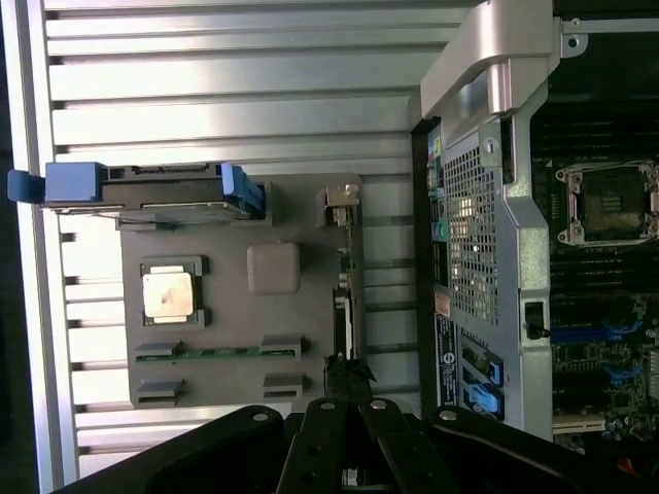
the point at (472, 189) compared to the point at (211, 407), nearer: The point at (472, 189)
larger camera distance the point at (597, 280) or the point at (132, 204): The point at (597, 280)
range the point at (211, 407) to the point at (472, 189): 11.7 inches
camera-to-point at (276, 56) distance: 14.5 inches
